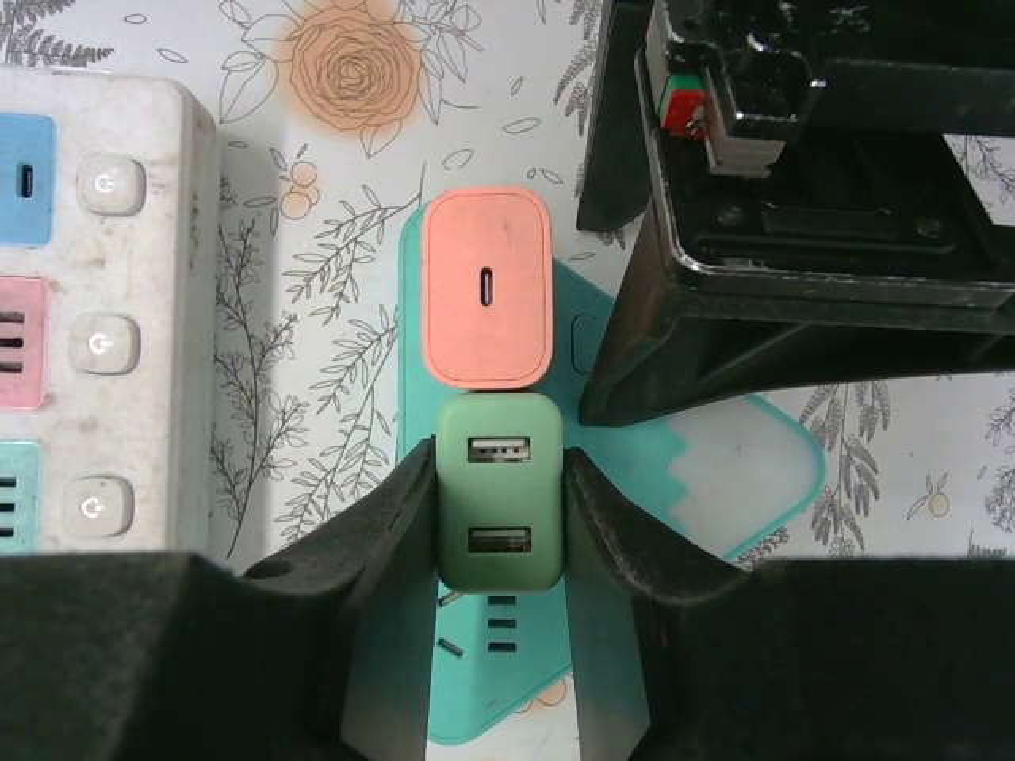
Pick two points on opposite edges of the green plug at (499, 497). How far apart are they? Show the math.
Physical size ≈ 3.9 cm
Opposite edges: (499, 393), (499, 592)
Size in pixels = 592 - 393 = 199 px
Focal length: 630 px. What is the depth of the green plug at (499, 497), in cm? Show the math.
Depth = focal length · physical size / size in pixels = 630 · 3.9 / 199 = 12.3 cm
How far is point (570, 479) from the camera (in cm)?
12.0
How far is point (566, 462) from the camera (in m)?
0.13
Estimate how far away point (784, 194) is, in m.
0.10
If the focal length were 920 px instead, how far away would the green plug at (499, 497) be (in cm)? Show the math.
Depth = focal length · physical size / size in pixels = 920 · 3.9 / 199 = 18.0 cm
